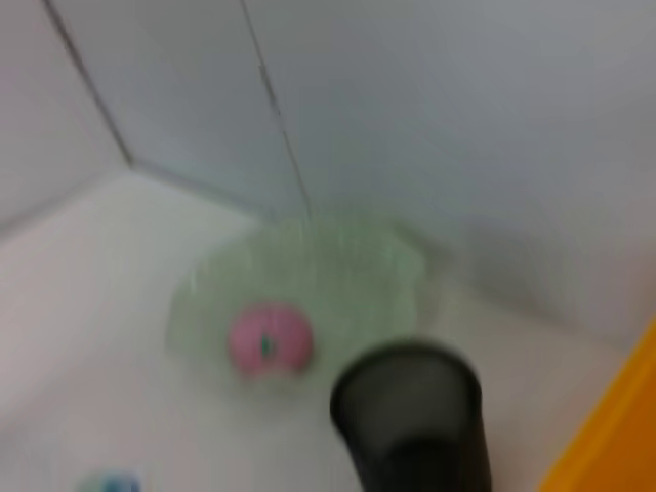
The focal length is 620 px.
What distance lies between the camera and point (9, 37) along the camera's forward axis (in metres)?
0.772

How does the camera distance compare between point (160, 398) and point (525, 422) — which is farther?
point (160, 398)

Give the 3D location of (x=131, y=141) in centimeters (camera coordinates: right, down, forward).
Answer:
(-27.8, -14.4, 85.3)

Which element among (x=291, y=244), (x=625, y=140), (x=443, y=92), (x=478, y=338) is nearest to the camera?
(x=625, y=140)

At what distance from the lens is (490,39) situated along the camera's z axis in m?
0.377

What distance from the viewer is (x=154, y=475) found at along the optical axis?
18.39 inches

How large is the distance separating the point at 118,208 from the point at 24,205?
0.120 meters

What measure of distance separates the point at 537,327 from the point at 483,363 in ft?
0.183

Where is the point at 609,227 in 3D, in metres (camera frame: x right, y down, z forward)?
(0.175, -0.013, 0.400)

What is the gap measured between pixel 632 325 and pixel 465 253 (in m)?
0.132

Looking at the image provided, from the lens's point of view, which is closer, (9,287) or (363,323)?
(363,323)

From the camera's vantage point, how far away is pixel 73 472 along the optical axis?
48.6 cm

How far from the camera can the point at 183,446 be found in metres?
0.482

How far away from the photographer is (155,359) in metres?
0.574

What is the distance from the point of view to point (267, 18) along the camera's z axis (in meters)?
0.508

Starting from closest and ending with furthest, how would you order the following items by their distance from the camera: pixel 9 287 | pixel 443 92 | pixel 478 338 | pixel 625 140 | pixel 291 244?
pixel 625 140
pixel 443 92
pixel 478 338
pixel 291 244
pixel 9 287

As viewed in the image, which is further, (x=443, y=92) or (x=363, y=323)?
(x=363, y=323)

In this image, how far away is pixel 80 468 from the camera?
1.599 ft

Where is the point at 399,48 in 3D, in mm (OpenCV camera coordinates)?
(44, -137, 429)

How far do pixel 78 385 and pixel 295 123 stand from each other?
0.308 meters

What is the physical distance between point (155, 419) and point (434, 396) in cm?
25.0

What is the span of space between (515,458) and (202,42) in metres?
0.451

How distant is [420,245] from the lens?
21.30 inches
